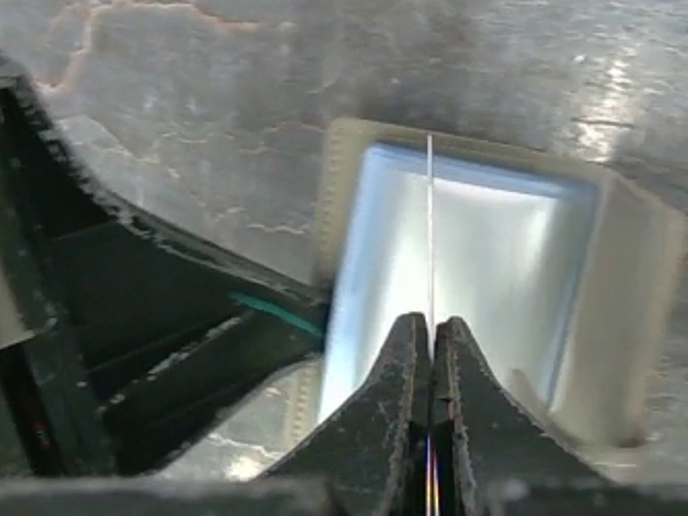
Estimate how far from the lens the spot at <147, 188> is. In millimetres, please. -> 310 mm
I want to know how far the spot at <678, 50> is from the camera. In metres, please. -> 0.200 m
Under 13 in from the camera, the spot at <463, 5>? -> Yes
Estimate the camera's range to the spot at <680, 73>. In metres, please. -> 0.201 m
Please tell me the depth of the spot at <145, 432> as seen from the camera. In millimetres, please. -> 206 mm
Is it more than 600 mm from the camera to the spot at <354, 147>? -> No
